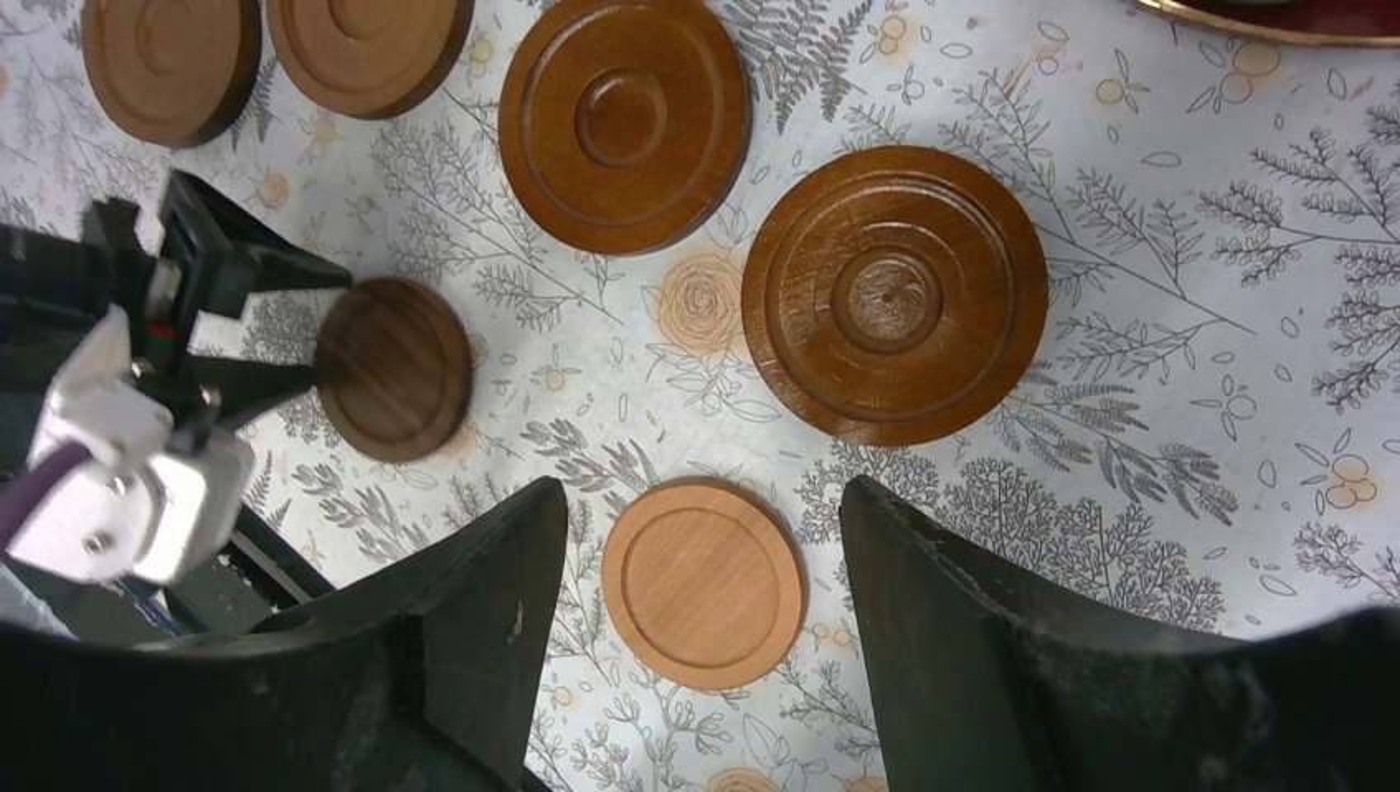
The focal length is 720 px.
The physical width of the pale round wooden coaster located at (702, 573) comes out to 3.5 inches.
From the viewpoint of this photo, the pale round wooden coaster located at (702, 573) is 11.8 inches away.
